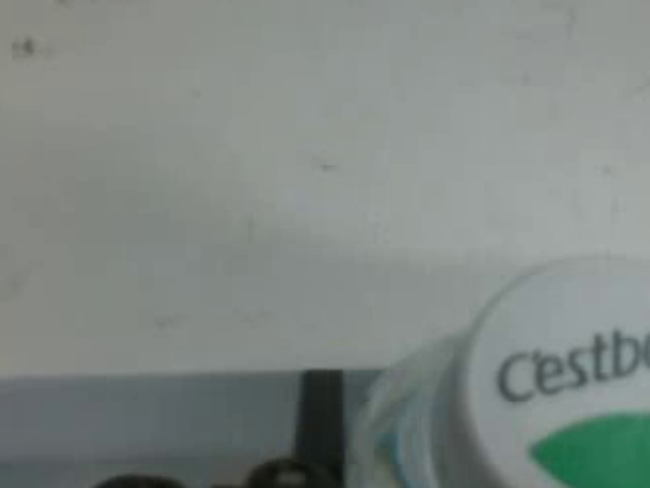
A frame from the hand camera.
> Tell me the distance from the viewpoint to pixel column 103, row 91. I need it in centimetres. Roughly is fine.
Maybe 34 cm.
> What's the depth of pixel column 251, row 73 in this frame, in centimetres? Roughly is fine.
It's about 35 cm away.
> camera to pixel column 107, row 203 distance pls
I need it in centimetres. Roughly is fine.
33 cm from the camera.
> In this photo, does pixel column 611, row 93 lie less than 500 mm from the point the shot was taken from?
Yep.
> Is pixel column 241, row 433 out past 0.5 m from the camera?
Nope.
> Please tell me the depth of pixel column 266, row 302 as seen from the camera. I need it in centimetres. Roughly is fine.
I'd say 32 cm.
